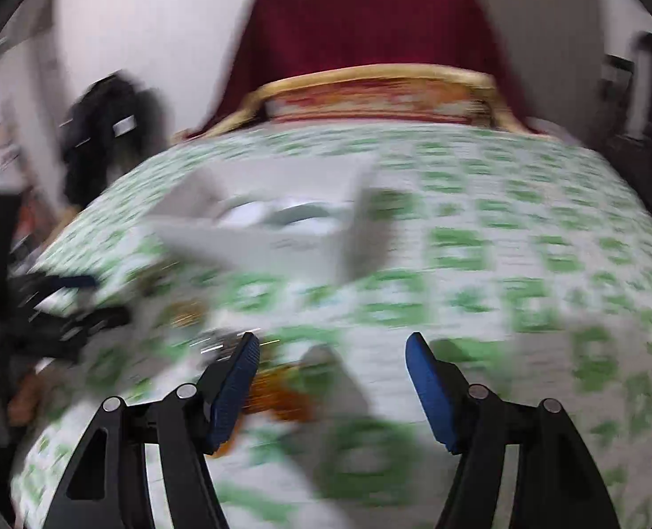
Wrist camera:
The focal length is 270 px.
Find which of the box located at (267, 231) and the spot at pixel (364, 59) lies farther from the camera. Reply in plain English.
Of the pair the box located at (267, 231) and the spot at pixel (364, 59), the one farther out is the spot at pixel (364, 59).

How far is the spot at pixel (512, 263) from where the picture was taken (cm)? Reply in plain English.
The distance from the camera to the spot at pixel (512, 263) is 16.2cm.

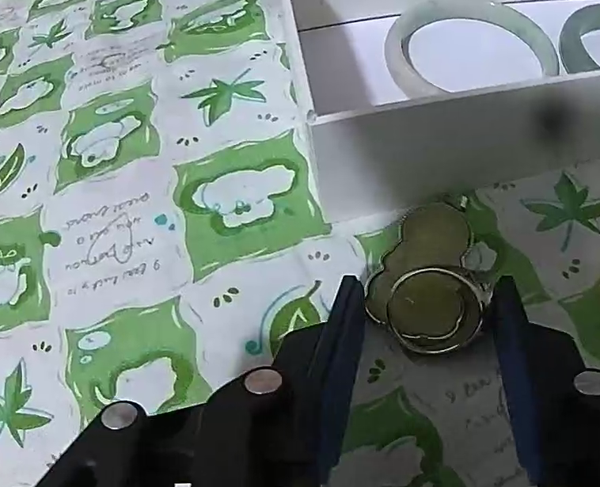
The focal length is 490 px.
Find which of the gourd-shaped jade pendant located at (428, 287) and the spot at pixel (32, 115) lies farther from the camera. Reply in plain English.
Of the pair the gourd-shaped jade pendant located at (428, 287) and the spot at pixel (32, 115), the one farther out is the spot at pixel (32, 115).

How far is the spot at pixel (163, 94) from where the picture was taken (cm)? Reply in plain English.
The distance from the camera to the spot at pixel (163, 94) is 18.0cm.

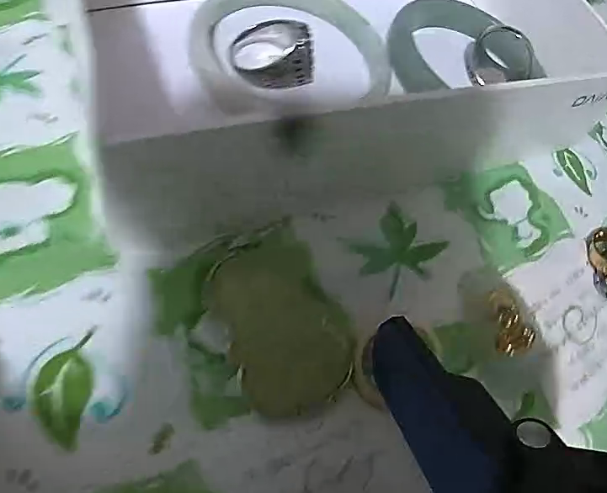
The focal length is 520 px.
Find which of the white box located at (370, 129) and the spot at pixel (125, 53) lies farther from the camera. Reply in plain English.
Of the pair the white box located at (370, 129) and the spot at pixel (125, 53), the one farther out is the spot at pixel (125, 53).

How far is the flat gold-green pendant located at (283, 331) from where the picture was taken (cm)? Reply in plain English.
The distance from the camera to the flat gold-green pendant located at (283, 331) is 12.3cm.

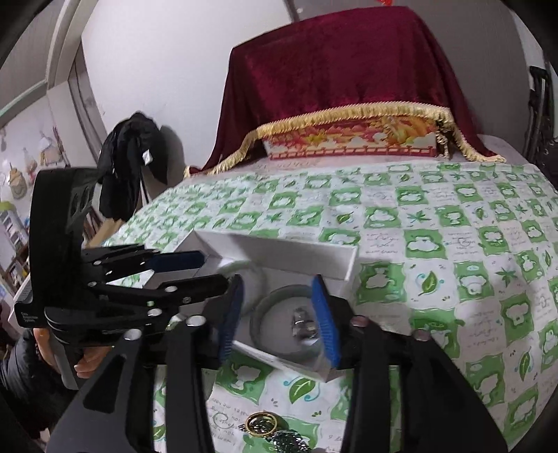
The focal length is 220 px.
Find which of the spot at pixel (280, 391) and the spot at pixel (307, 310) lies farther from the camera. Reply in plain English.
Of the pair the spot at pixel (280, 391) and the spot at pixel (307, 310), the one farther out is the spot at pixel (307, 310).

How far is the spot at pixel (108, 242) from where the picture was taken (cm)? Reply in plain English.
The distance from the camera to the spot at pixel (108, 242) is 41.0cm.

